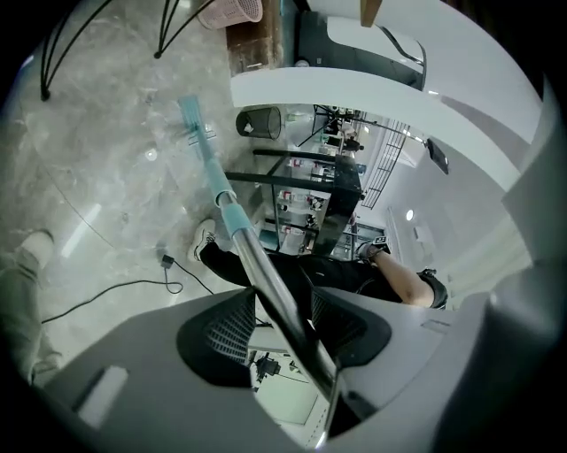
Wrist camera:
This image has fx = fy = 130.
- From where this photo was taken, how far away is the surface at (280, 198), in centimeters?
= 100.5
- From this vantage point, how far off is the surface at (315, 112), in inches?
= 41.4
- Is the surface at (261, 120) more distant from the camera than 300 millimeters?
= Yes
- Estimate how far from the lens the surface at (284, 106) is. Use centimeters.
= 79.4
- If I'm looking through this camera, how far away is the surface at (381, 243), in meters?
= 0.522
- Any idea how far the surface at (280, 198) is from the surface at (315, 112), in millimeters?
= 949
